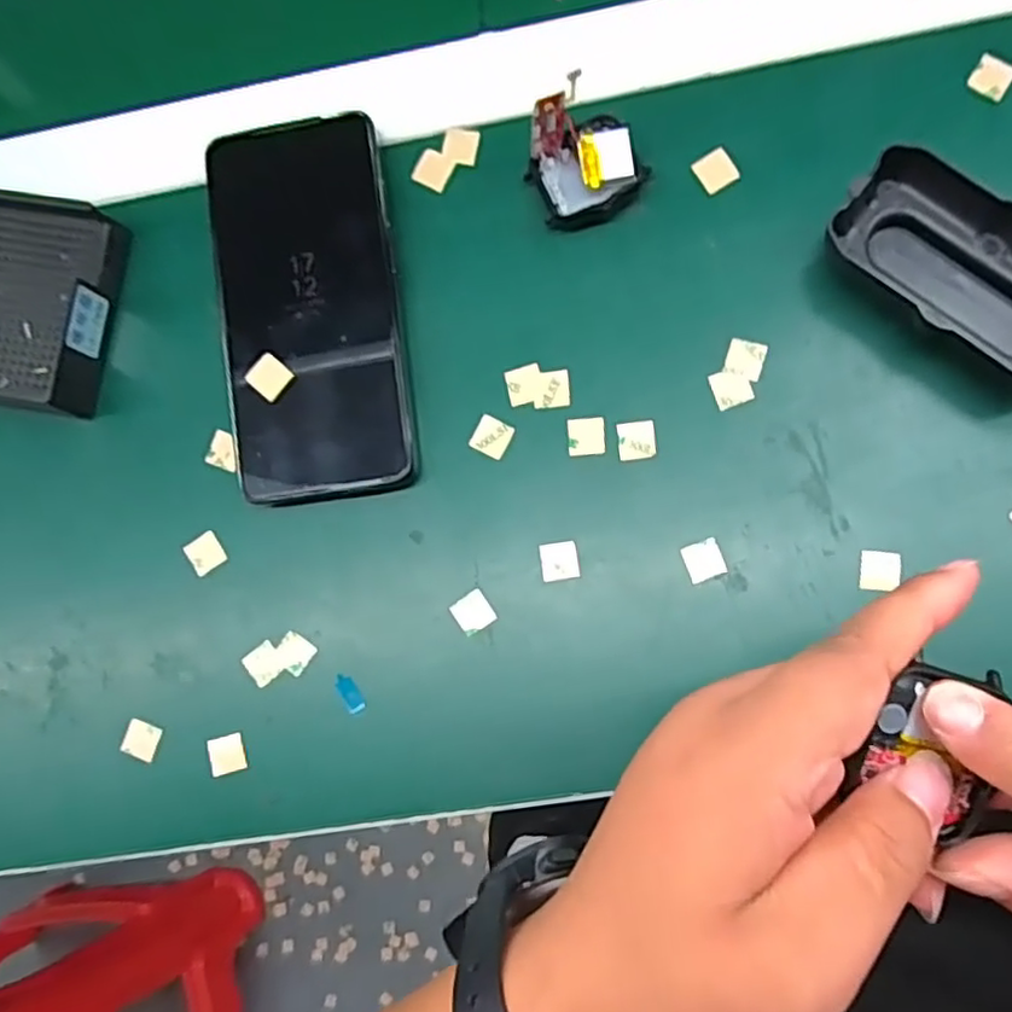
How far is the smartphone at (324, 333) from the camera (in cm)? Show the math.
Opposite edges: (286, 125), (331, 499)
Real size across the line of sight ~ 16.4 cm
Apparent size = sqrt((331 - 286)**2 + (499 - 125)**2) = 377 px
Focal length ~ 740 px
Distance from the camera = focal length * real size / apparent size = 740 * 16.4 / 377 = 32.2 cm
